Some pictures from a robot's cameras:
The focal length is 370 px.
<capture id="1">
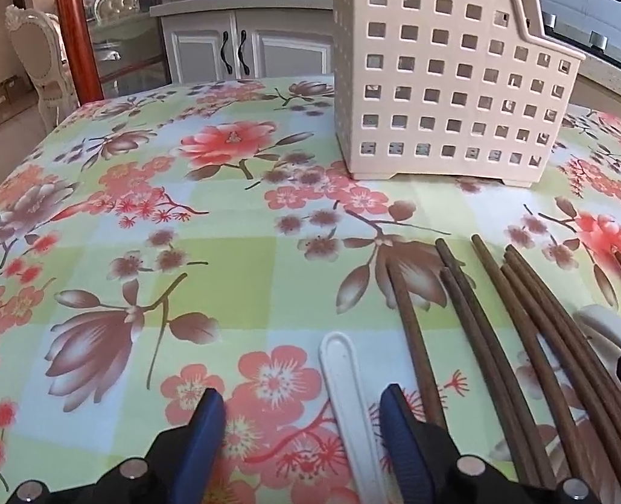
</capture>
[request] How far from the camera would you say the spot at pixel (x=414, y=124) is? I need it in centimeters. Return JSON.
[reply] {"result_cm": 20.2}
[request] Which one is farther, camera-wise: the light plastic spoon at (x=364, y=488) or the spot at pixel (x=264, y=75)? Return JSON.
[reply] {"result": "spot at pixel (x=264, y=75)"}
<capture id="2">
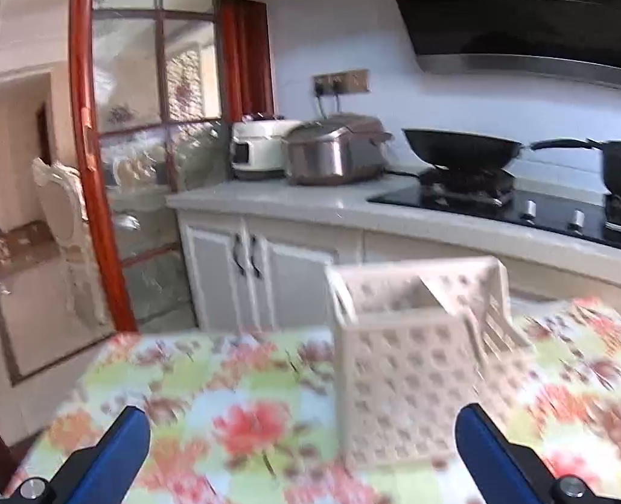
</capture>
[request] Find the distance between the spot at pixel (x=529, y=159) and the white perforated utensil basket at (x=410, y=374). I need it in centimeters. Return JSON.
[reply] {"result_cm": 105.8}
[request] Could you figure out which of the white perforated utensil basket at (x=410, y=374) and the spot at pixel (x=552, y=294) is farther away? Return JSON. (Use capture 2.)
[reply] {"result": "spot at pixel (x=552, y=294)"}
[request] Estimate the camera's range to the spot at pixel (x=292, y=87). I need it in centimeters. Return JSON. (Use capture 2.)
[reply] {"result_cm": 150.8}
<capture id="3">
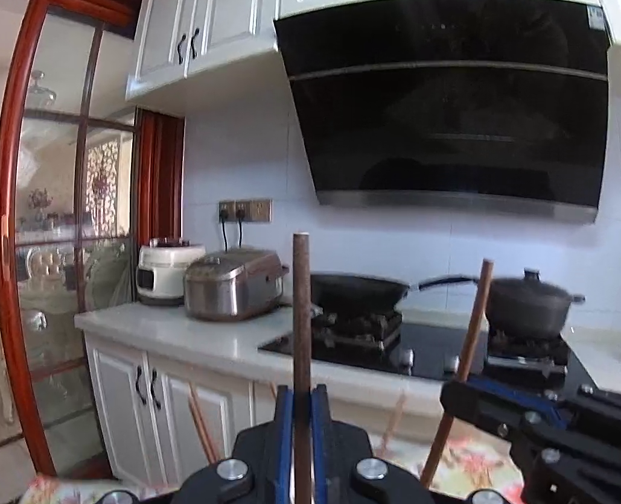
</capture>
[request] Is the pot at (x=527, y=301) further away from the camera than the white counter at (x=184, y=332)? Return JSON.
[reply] {"result": false}
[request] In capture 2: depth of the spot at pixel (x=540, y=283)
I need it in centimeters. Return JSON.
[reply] {"result_cm": 55.8}
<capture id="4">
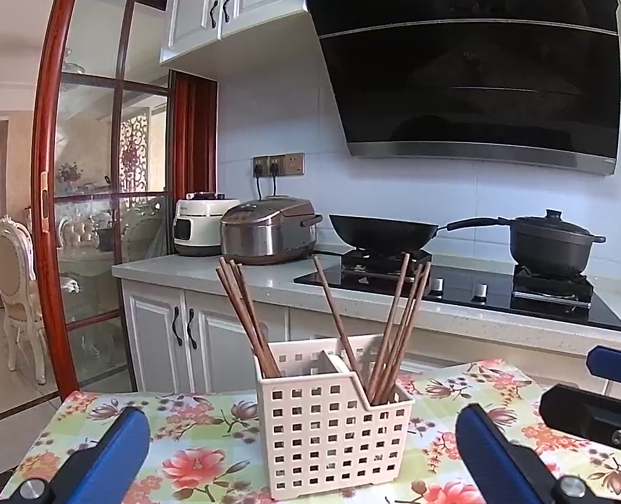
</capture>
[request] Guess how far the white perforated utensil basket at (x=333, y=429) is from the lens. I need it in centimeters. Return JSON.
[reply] {"result_cm": 31.2}
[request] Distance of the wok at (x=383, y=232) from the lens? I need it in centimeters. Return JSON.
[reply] {"result_cm": 92.9}
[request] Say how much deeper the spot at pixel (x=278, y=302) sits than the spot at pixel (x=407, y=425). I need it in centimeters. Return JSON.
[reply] {"result_cm": 54.2}
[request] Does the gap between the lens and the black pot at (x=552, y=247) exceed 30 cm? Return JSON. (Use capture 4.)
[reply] {"result": true}
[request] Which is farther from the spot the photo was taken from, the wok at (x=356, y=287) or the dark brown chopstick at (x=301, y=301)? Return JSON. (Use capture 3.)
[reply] {"result": "wok"}
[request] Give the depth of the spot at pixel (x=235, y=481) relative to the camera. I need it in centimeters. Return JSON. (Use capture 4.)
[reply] {"result_cm": 34.2}
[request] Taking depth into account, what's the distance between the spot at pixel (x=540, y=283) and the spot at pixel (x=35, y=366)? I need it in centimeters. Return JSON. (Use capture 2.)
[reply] {"result_cm": 230.7}
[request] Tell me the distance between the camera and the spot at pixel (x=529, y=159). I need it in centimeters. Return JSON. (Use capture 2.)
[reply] {"result_cm": 99.6}
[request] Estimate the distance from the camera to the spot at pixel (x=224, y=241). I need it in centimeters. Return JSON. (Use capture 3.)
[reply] {"result_cm": 154.5}
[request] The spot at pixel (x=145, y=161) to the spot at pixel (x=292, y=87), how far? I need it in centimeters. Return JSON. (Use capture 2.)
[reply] {"result_cm": 68.6}
